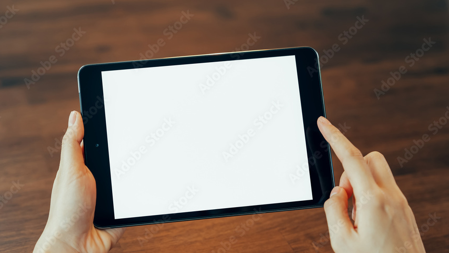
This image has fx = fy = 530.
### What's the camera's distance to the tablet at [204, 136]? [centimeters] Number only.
44.1

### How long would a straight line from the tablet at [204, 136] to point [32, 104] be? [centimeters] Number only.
20.9

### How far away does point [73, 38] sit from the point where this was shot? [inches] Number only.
24.1

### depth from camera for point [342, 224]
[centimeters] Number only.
40.3

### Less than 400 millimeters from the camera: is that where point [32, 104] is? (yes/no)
no

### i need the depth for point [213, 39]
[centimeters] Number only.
62.1

